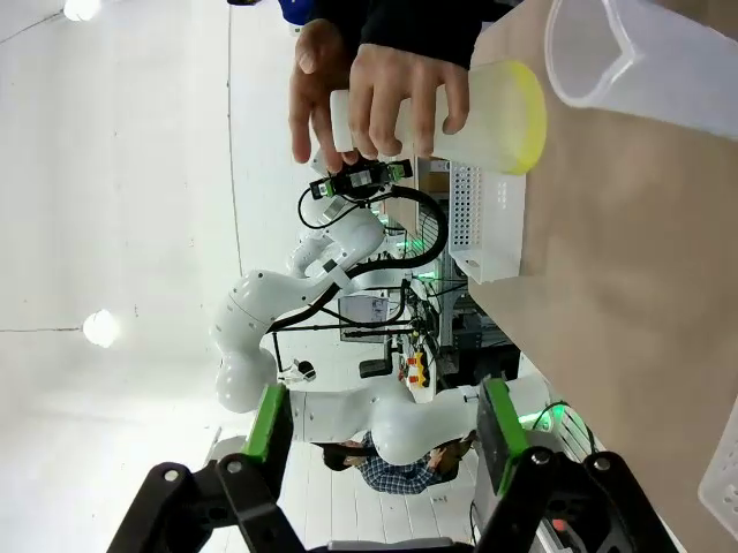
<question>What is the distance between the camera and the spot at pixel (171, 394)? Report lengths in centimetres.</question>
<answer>Approximately 371.0 centimetres.</answer>
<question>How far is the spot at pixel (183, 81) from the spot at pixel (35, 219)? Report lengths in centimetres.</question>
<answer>Looks like 218.5 centimetres.</answer>
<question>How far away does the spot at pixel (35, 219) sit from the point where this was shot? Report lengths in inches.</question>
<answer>Roughly 133.9 inches.</answer>
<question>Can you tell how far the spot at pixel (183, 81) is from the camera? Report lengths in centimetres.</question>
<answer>339.9 centimetres, roughly.</answer>
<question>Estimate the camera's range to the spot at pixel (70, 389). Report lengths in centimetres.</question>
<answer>The depth is 356.7 centimetres.</answer>
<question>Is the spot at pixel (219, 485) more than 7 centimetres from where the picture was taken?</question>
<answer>yes</answer>
